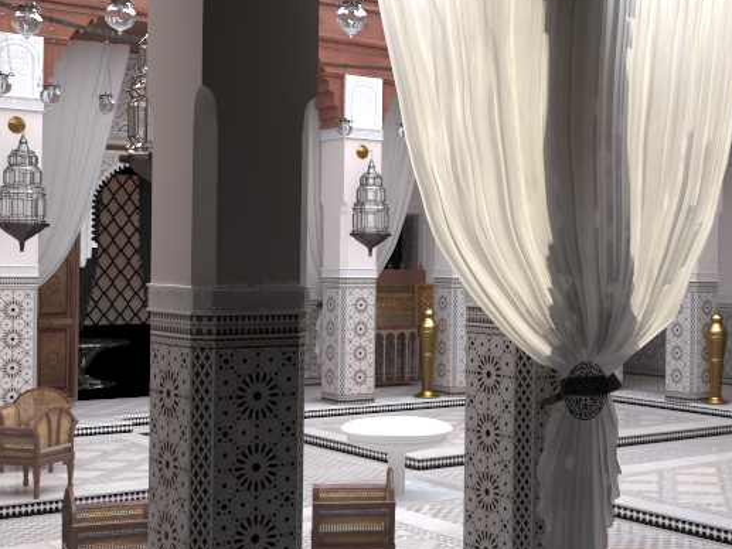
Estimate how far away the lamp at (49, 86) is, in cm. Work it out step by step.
Edges: (52, 24), (52, 107)
True size ≈ 33.2 cm
Apparent size = 107 - 24 = 83 px
Focal length ≈ 1260 px
Distance = focal length × true size / apparent size = 1260 × 33.2 / 83 = 504.0 cm
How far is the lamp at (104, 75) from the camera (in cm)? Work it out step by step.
Edges: (106, 39), (105, 115)
True size ≈ 32.3 cm
Apparent size = √((106 - 105)² + (115 - 39)²) = 76 px
Distance = focal length × true size / apparent size = 1260 × 32.3 / 76 = 535.5 cm
